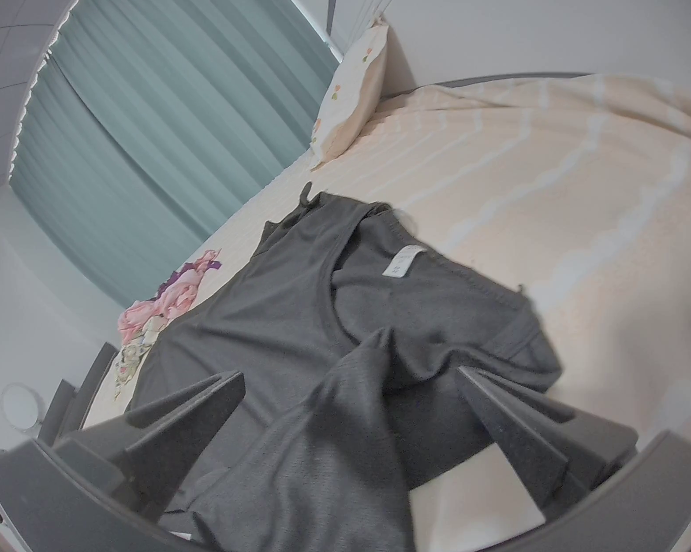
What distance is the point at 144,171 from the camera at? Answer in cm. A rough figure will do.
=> 126 centimeters.
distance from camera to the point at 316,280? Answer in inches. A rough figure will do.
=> 8 inches.
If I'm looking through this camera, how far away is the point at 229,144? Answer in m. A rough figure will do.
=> 1.31 meters.
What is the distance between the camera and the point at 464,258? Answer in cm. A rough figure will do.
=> 14 centimeters.
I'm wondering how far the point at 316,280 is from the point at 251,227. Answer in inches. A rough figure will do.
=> 20 inches.
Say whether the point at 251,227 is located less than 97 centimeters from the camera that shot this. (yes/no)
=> Yes.
